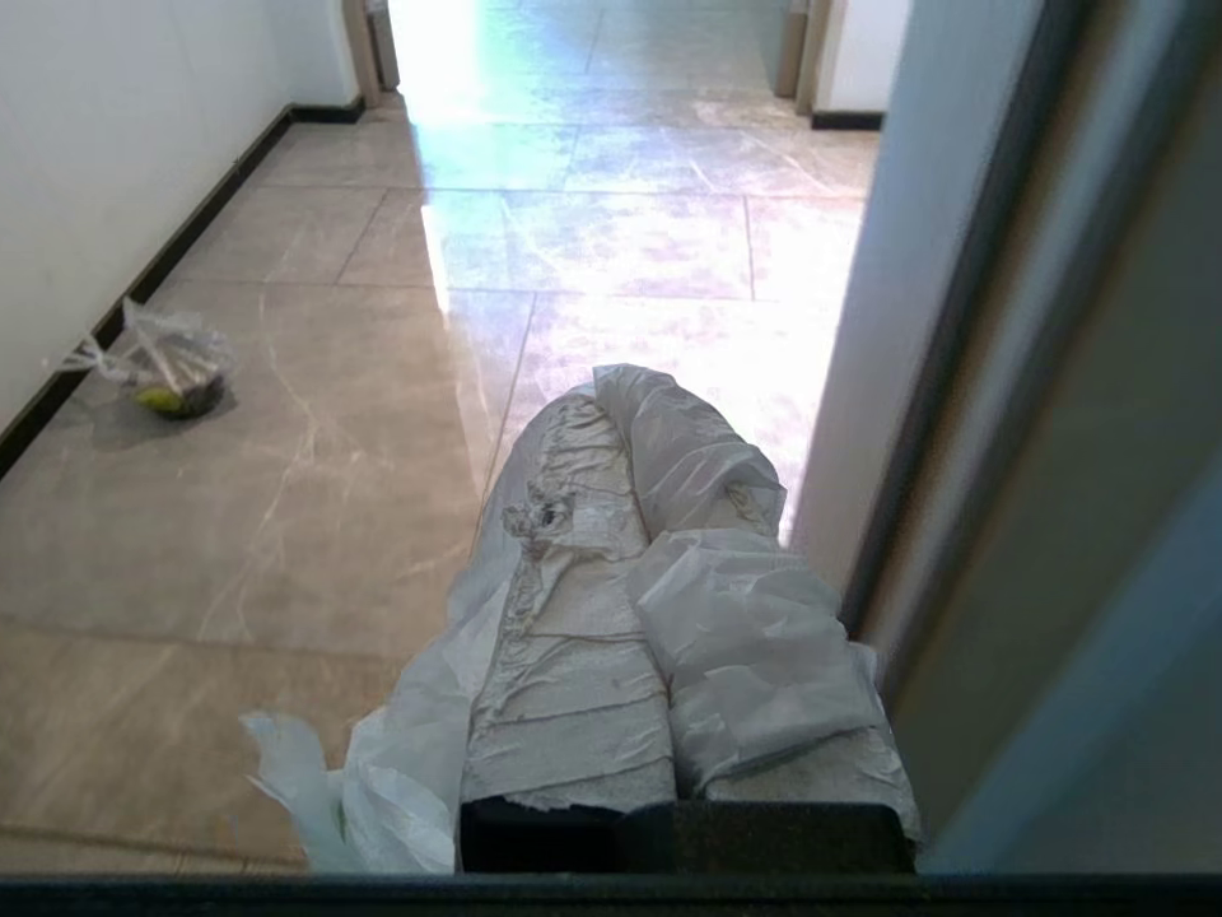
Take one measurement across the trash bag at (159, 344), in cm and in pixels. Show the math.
Actual size ≈ 15.6 cm
Opposite edges: (133, 399), (174, 314)
Size in the image = √((174 − 133)² + (399 − 314)²) = 94 px
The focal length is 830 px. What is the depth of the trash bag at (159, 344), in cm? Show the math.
Depth = focal length × actual size ÷ size in the image = 830 × 15.6 ÷ 94 = 137.7 cm
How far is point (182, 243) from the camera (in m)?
1.752
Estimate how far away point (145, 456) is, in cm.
130.8
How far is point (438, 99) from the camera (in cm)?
230.1
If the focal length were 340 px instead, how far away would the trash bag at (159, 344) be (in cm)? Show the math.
Depth = focal length × actual size ÷ size in the image = 340 × 15.6 ÷ 94 = 56.4 cm
